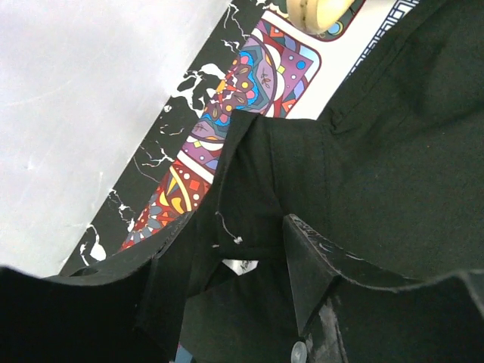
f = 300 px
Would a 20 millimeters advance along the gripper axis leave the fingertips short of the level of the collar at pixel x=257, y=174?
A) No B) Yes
B) Yes
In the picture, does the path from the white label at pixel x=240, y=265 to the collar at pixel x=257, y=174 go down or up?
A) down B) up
B) up
